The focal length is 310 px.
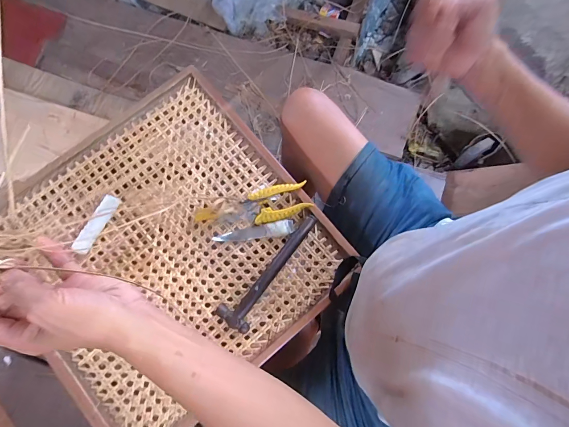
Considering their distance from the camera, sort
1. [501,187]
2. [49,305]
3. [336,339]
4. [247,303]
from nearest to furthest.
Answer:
[49,305]
[247,303]
[336,339]
[501,187]

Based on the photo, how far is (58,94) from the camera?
3.555ft

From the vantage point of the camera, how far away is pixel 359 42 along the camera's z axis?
4.032 feet

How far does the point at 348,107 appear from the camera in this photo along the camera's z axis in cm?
104.1

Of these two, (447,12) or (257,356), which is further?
(257,356)

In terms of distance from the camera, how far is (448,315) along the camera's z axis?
289 mm

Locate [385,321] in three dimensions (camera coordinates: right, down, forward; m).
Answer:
(0.116, 0.124, 0.357)

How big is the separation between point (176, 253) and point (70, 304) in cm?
26.1

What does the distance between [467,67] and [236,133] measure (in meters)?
0.357

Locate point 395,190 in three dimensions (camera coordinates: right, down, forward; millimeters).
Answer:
(189, -39, 529)

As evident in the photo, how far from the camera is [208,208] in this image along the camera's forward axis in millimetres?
529

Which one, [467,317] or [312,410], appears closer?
[467,317]

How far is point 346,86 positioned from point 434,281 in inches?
35.39

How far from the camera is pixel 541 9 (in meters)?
0.927

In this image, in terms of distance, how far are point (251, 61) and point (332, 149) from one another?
684 millimetres

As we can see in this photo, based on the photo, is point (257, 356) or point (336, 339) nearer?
point (257, 356)

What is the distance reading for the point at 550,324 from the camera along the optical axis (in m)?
0.202

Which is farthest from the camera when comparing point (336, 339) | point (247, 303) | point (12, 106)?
point (12, 106)

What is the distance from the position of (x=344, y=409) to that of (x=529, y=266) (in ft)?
1.222

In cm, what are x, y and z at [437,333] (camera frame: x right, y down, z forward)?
(14.3, 11.2, 29.0)

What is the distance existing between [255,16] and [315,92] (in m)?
0.933

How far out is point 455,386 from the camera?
0.239 m

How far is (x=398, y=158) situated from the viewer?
103.7 cm
